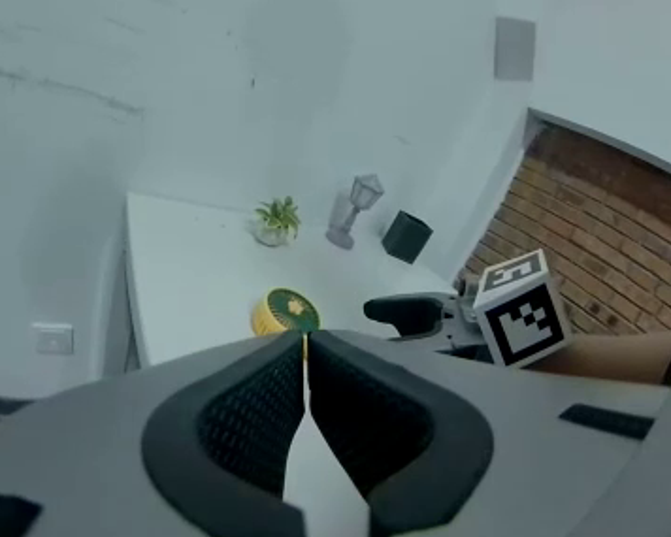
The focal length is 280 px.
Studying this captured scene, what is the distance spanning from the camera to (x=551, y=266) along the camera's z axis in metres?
0.952

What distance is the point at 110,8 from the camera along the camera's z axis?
203mm

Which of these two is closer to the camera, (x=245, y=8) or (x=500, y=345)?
(x=500, y=345)

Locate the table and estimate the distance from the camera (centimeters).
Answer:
[187,262], 35.3 centimeters

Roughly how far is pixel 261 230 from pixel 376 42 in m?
0.476

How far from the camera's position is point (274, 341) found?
0.099 m

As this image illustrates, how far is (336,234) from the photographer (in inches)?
26.94

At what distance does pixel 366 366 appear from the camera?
0.083 metres

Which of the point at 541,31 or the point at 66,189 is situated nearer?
the point at 66,189

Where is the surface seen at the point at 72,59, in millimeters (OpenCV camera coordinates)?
(-356, -262, 217)

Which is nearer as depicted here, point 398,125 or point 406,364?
point 406,364

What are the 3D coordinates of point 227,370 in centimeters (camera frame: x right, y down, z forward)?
(-2.9, 3.0, 7.8)

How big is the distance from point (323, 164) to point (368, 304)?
399 mm

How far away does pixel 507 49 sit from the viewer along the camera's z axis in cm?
72.4

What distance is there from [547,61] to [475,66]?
313mm

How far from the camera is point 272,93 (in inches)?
17.17

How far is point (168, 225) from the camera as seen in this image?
39.0 centimetres

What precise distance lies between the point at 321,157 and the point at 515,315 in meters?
0.509

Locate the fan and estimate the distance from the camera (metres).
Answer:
(285, 311), 0.316 metres
